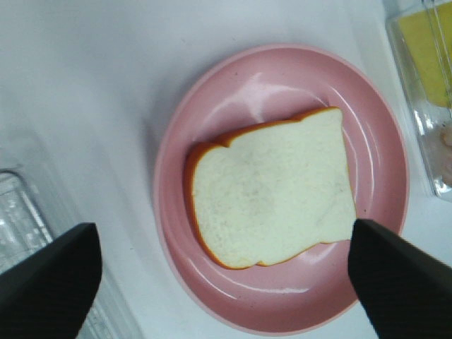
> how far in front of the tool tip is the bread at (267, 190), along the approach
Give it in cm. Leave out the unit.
12.4
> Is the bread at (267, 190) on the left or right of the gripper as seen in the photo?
right
